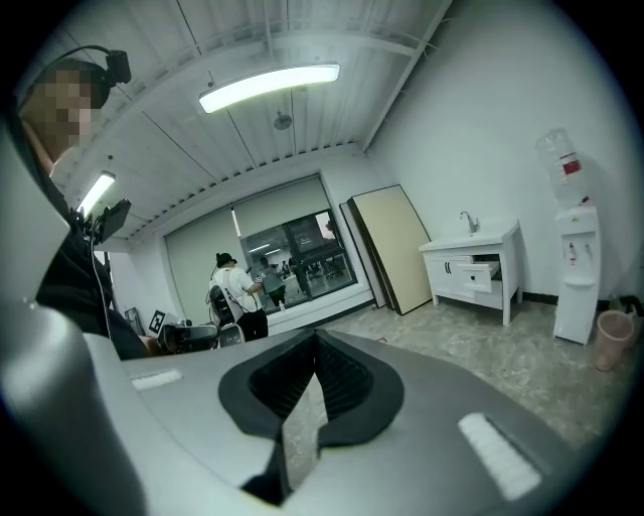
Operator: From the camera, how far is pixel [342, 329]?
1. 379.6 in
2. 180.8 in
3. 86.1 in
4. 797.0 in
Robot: 3
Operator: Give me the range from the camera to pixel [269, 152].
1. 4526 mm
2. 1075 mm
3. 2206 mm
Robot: 3
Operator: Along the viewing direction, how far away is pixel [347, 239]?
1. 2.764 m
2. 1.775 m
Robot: 1
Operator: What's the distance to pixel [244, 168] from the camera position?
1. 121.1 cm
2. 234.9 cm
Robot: 2
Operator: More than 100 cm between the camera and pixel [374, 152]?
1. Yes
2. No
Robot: 1
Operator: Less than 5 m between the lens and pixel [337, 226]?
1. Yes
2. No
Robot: 1
